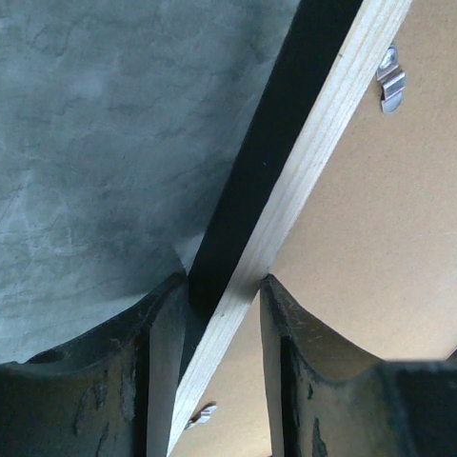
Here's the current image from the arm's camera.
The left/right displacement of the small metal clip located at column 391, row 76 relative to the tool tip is 2 inches to the right.
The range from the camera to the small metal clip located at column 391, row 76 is 5 inches.
